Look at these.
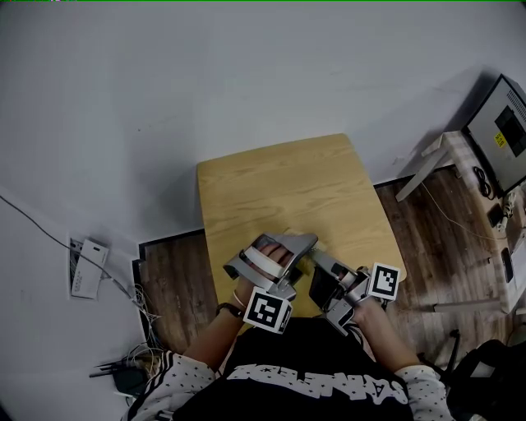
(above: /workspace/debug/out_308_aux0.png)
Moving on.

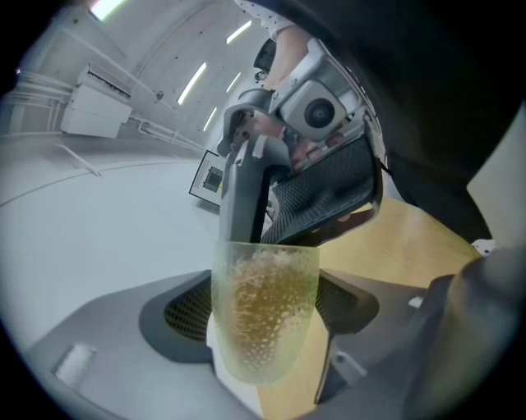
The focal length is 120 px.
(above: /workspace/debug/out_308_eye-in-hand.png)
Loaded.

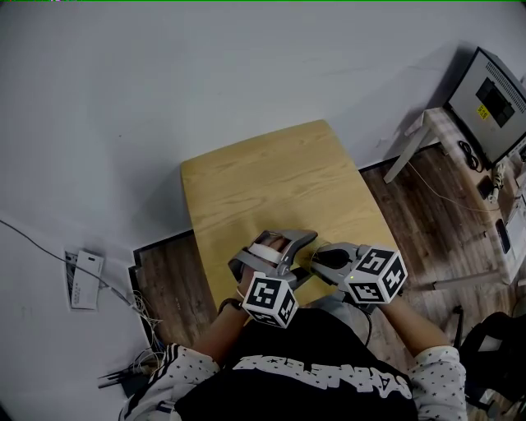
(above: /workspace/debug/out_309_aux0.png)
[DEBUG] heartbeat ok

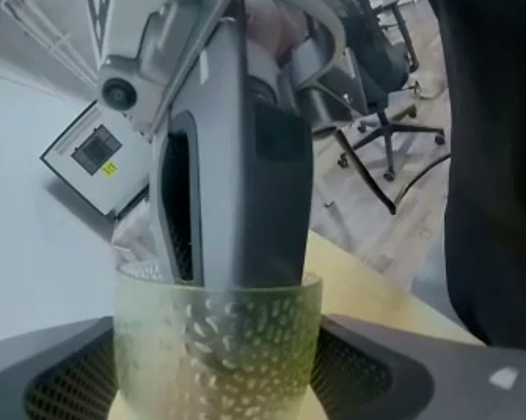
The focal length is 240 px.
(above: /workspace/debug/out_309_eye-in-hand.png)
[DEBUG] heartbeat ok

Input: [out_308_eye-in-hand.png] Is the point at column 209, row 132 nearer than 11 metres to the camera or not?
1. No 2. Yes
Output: 2. Yes
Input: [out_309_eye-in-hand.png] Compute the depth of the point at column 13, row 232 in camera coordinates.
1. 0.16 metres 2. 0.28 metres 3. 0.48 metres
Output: 3. 0.48 metres
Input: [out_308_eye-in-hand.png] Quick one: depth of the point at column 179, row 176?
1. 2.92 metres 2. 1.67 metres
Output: 2. 1.67 metres
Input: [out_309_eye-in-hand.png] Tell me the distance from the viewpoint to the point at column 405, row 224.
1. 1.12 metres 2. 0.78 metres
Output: 1. 1.12 metres
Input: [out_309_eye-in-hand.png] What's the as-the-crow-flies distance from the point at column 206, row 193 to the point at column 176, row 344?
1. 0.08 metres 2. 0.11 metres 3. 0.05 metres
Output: 3. 0.05 metres
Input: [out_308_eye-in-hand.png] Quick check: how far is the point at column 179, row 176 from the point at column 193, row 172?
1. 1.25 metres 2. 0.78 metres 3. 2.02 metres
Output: 2. 0.78 metres
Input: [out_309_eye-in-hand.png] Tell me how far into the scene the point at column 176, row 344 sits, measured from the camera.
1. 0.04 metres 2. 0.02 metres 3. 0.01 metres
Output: 1. 0.04 metres
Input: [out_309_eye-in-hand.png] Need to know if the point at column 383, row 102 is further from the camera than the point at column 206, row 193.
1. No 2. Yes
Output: 2. Yes
